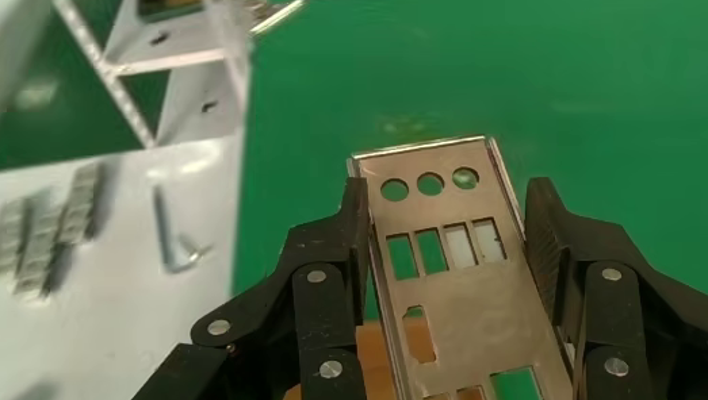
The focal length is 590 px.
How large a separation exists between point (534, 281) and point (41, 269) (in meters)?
0.646

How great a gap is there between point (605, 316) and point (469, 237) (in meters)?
0.069

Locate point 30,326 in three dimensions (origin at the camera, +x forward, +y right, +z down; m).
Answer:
(0.643, -0.332, 0.131)

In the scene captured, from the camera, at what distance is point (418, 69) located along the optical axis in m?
0.623

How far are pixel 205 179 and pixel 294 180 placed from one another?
0.215 meters

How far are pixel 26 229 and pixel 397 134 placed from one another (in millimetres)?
457

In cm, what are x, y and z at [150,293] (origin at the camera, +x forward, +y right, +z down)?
(64.0, -21.0, 9.8)

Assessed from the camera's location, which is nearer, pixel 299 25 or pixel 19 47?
pixel 19 47

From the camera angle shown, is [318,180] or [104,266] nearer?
[318,180]

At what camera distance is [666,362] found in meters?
0.109

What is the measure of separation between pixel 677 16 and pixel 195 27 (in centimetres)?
128.0

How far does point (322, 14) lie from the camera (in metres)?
0.719

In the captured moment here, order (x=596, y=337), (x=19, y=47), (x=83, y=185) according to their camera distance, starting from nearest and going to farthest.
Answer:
1. (x=596, y=337)
2. (x=19, y=47)
3. (x=83, y=185)

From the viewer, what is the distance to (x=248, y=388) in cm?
11.3

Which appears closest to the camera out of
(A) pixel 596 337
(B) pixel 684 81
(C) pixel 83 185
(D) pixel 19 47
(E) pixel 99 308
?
(A) pixel 596 337

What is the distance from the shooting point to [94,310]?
640mm

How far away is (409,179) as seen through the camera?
18.3 cm

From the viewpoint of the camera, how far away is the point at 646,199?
1.552ft

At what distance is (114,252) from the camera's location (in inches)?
26.96

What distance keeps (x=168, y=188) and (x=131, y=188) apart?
48 mm

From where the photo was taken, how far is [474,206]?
176mm

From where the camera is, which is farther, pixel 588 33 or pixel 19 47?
pixel 588 33

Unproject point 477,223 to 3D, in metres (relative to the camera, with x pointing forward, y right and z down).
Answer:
(0.175, 0.037, 0.007)
